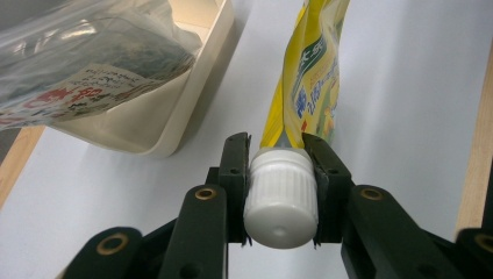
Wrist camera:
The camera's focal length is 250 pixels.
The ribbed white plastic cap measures 0.02 m across.
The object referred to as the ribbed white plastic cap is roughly 0.03 m long.
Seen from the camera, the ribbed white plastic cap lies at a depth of 0.07 m.
